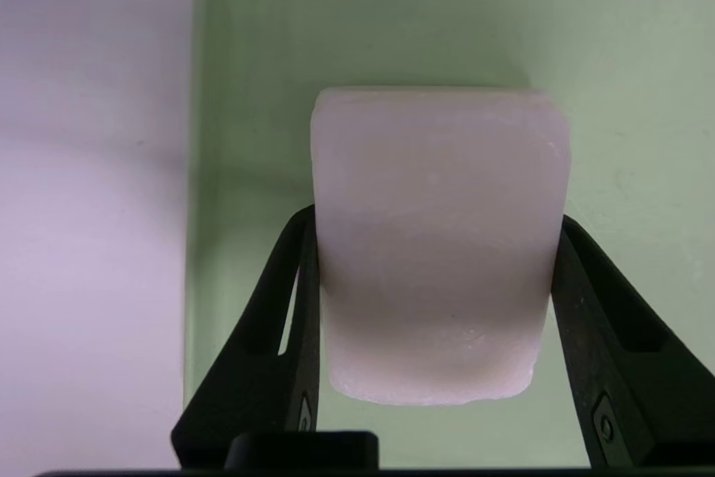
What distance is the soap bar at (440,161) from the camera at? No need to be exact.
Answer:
Looks like 4 inches.
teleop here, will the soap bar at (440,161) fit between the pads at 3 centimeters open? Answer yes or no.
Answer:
No
